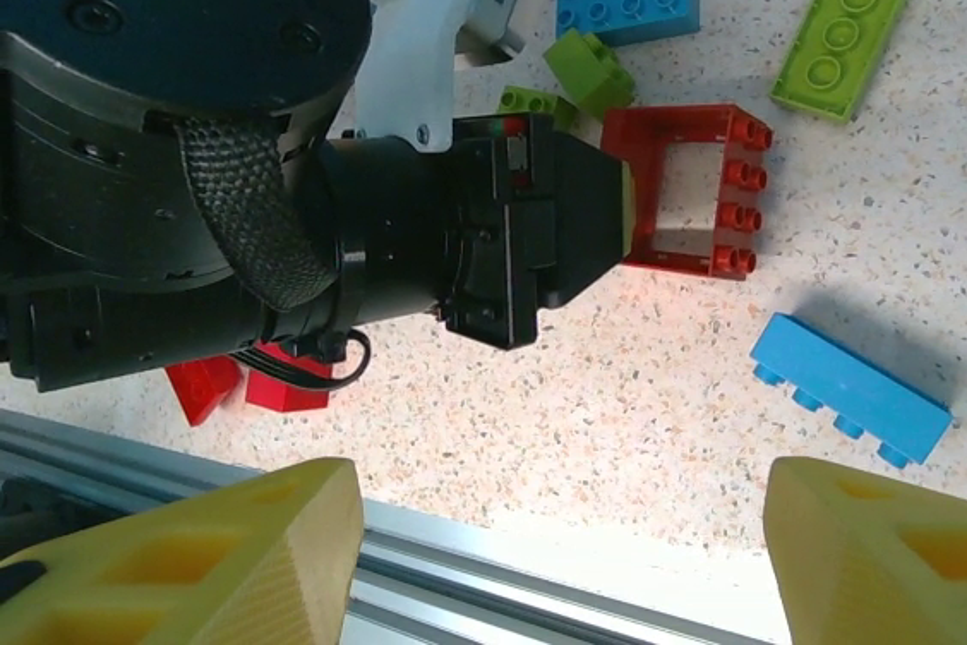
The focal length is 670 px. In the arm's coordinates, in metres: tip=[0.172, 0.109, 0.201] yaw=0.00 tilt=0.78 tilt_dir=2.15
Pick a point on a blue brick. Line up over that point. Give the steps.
Blue brick: at (870, 400)
Going straight down, the gripper lands at: (798, 399)
Gap right in the image ≈ 0.028 m
Gap up in the image ≈ 0.002 m
Image right, in the arm's axes = (cos(yaw), sin(yaw)) = (cos(0.00), sin(0.00)) = (1.000, 0.000)
Image up, in the arm's axes = (-sin(yaw), cos(yaw)) = (0.000, 1.000)
Move = gap right × image right + gap up × image up = 0.028 × (1.000, 0.000) + 0.002 × (0.000, 1.000) = (0.028, 0.002) m
Target = tip + move = (0.172, 0.109) + (0.028, 0.002) = (0.200, 0.111) m
Length of the move = √(0.028² + 0.002²) = 0.028 m
Lined up before the move (within 0.02 m)? 0.028 ≥ 0.02, so no
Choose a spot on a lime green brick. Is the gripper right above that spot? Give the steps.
Lime green brick: at (592, 78)
Going straight down, the gripper lands at: (798, 399)
Gap right in the image ≈ -0.070 m
Gap up in the image ≈ 0.135 m
Image right, in the arm's axes = (cos(yaw), sin(yaw)) = (cos(0.00), sin(0.00)) = (1.000, 0.000)
Image up, in the arm's axes = (-sin(yaw), cos(yaw)) = (0.000, 1.000)
Move = gap right × image right + gap up × image up = -0.070 × (1.000, 0.000) + 0.135 × (0.000, 1.000) = (-0.070, 0.135) m
Target = tip + move = (0.172, 0.109) + (-0.070, 0.135) = (0.102, 0.244) m
Length of the move = √((-0.070)² + 0.135²) = 0.152 m
Lined up (within 0.02 m)? 0.152 ≥ 0.02, so no
